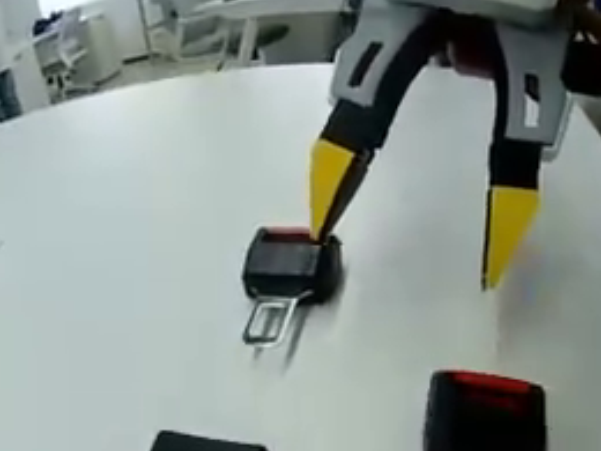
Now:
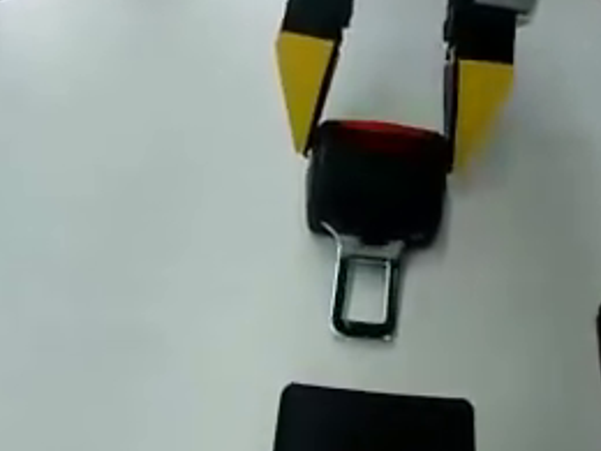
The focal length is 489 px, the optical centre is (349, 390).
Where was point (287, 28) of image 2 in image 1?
moved
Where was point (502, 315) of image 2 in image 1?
[353, 396]
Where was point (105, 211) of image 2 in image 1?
[103, 311]
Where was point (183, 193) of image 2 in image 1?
[156, 303]
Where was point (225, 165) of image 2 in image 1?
[187, 283]
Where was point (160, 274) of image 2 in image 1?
[129, 358]
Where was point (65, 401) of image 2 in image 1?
[56, 433]
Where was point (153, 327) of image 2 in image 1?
[117, 392]
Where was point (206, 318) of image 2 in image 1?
[150, 389]
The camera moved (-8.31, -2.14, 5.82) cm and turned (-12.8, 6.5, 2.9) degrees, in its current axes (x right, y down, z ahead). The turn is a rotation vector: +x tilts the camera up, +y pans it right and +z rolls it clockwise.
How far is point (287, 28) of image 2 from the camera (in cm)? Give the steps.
Same point in image 1: it moved, so can't triangulate
Estimated depth ~ 14.2 cm
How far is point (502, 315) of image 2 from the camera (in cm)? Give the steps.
Same point in image 1: (353, 396)
Lens distortion: too large to triangulate
Estimated depth ~ 17.3 cm
